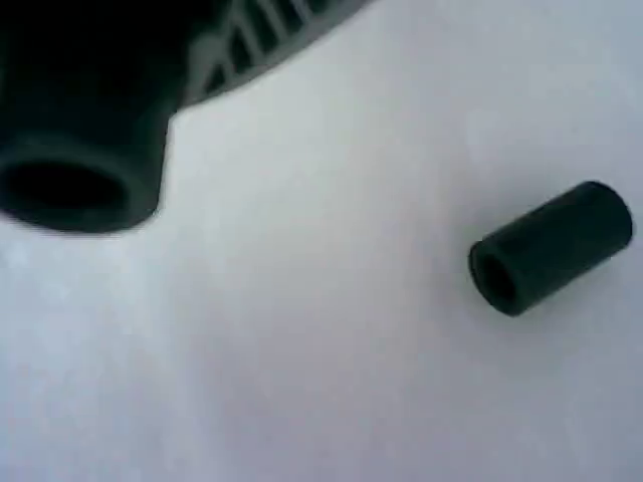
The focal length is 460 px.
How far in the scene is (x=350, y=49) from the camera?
0.662 feet

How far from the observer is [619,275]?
201 millimetres

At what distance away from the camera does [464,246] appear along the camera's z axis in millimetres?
209

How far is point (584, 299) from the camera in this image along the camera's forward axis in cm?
20.5

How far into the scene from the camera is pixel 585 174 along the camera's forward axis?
7.75 inches

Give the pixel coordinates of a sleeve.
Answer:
(75, 151)
